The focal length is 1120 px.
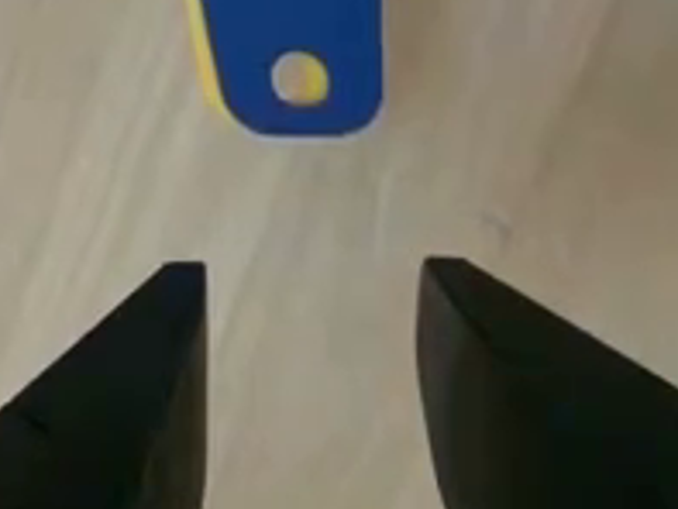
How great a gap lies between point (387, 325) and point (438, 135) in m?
0.04

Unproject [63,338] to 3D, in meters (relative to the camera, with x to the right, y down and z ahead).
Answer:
(-0.063, 0.019, 0.252)

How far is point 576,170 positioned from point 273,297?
6.8 cm

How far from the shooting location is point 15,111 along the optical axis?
24.3 cm

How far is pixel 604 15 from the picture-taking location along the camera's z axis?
21.4 centimetres

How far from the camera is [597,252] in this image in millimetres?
224

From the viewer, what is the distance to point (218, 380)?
0.805 ft

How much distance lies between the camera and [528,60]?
0.716 feet

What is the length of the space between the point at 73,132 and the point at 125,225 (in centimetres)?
2.3

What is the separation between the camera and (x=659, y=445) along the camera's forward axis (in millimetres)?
72

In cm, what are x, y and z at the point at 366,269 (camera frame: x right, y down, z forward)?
(0.5, 0.3, 23.4)

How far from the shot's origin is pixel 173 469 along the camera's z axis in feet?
0.26

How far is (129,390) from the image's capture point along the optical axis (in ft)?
0.25

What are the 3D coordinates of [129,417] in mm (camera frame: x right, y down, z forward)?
(-14, 11, 73)

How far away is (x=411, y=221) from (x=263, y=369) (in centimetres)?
4.6

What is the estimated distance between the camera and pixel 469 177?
0.740 feet

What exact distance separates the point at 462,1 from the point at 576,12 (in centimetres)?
2.2
